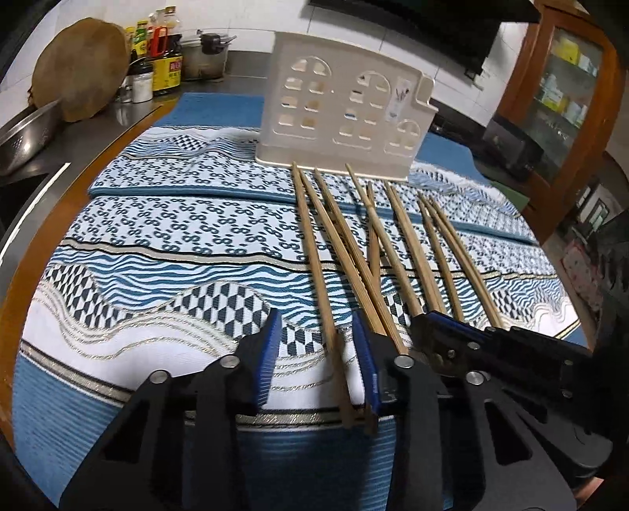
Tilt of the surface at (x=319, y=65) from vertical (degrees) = 1°
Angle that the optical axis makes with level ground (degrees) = 48°
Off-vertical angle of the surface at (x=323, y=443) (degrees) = 90°
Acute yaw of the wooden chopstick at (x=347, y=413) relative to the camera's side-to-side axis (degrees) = 78°
